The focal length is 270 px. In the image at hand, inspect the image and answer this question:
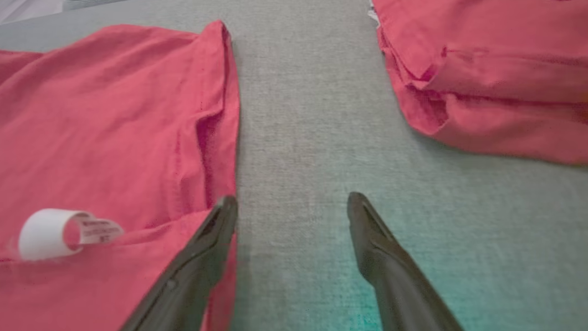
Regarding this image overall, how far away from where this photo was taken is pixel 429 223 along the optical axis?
113 mm

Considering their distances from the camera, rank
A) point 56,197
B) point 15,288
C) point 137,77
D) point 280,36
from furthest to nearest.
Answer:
point 280,36
point 137,77
point 56,197
point 15,288

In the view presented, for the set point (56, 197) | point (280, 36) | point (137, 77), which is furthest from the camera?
point (280, 36)

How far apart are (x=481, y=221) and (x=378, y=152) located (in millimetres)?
52

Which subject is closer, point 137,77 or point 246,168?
point 246,168

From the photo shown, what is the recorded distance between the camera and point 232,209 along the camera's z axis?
0.317ft

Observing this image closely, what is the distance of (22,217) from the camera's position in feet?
0.386

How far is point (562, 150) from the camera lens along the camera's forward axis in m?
0.124

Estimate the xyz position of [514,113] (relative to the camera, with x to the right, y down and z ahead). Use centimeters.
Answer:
(9.9, -2.3, 12.3)

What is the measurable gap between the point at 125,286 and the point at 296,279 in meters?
0.065

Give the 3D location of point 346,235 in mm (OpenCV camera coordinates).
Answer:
(22, 29, 111)

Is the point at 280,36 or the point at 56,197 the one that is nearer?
the point at 56,197

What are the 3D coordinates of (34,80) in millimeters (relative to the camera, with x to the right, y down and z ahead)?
(-159, -52, 161)

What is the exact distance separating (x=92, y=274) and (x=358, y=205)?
105mm

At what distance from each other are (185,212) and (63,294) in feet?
0.181

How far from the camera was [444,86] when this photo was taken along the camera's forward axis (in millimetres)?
127

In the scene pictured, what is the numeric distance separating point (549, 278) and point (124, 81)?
226 millimetres

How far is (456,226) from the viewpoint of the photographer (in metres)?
0.112

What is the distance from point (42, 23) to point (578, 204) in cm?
42.9

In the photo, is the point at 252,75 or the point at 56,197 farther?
the point at 252,75

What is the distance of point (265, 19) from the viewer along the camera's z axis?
0.708ft

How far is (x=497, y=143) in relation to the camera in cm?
12.6

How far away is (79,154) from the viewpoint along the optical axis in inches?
5.21
